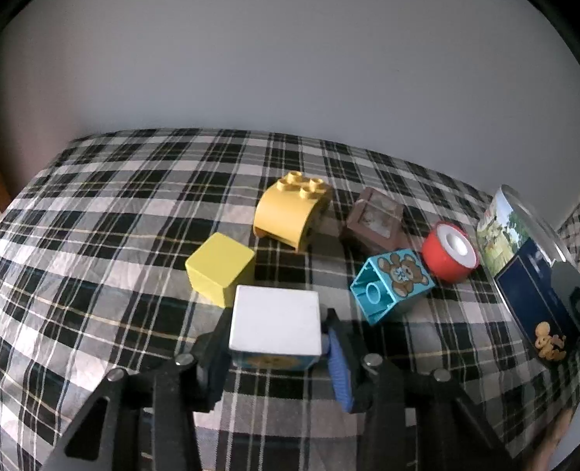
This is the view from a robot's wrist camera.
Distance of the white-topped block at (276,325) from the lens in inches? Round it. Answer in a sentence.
Judging by eye, the white-topped block at (276,325) is 4 inches from the camera.
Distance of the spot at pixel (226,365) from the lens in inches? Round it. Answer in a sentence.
Judging by eye, the spot at pixel (226,365) is 3 inches from the camera.
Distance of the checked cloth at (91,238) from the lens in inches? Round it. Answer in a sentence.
Judging by eye, the checked cloth at (91,238) is 6 inches from the camera.
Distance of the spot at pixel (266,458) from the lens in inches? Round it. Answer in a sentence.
Judging by eye, the spot at pixel (266,458) is 3 inches from the camera.
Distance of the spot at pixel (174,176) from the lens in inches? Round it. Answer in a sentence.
Judging by eye, the spot at pixel (174,176) is 8 inches from the camera.
